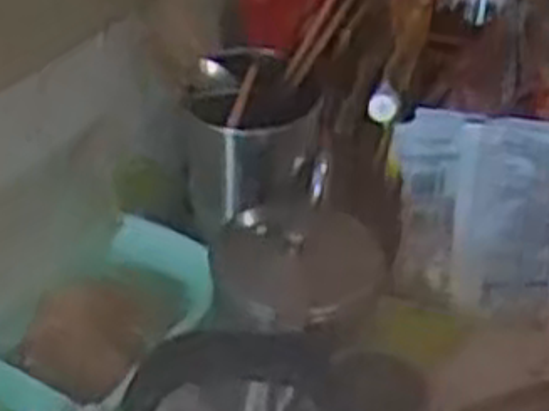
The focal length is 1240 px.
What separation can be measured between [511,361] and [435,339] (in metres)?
0.06

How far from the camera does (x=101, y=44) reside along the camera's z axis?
2.490ft

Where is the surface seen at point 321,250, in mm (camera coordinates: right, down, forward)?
(27, 26, 711)

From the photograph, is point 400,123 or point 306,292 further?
point 400,123

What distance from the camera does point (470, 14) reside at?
111.7 cm

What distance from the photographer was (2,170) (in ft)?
2.44

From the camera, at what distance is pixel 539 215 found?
87.1 cm

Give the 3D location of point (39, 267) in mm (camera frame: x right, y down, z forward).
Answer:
(-151, 40, 796)

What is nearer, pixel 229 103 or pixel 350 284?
pixel 350 284

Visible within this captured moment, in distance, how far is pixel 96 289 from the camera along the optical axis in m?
0.80

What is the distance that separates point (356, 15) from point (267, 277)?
0.28 m

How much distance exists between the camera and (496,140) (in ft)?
2.77

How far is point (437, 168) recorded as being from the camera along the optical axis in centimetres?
83.9

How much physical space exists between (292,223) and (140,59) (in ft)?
0.50

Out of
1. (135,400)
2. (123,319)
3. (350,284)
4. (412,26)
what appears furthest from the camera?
(412,26)

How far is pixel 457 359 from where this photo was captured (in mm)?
835

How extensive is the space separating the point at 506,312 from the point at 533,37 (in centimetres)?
25.4

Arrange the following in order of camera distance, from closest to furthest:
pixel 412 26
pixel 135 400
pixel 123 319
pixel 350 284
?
pixel 135 400
pixel 350 284
pixel 123 319
pixel 412 26

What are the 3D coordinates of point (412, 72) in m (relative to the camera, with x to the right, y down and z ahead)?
(0.106, -0.103, 0.957)

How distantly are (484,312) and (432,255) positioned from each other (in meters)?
0.06

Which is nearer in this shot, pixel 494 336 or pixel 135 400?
pixel 135 400

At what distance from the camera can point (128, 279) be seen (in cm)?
81.8

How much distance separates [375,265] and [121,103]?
0.636ft
